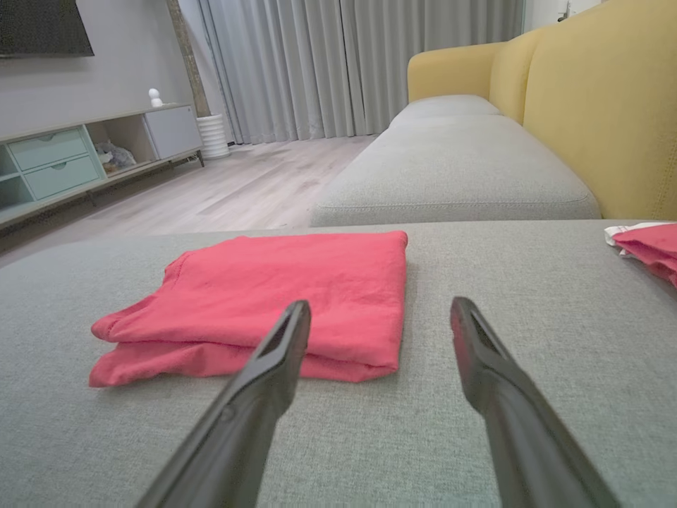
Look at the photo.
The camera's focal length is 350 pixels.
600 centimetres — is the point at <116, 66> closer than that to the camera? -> Yes.
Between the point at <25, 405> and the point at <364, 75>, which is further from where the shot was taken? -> The point at <364, 75>.
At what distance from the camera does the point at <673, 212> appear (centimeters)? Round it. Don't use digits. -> Forty-six centimetres.
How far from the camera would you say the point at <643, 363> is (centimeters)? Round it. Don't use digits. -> Nineteen centimetres.
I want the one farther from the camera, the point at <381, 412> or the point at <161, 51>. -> The point at <161, 51>.
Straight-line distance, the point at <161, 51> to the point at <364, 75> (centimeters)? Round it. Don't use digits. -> One hundred seventy-one centimetres.
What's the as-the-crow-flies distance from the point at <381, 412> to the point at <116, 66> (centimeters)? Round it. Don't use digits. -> Three hundred twenty-seven centimetres.
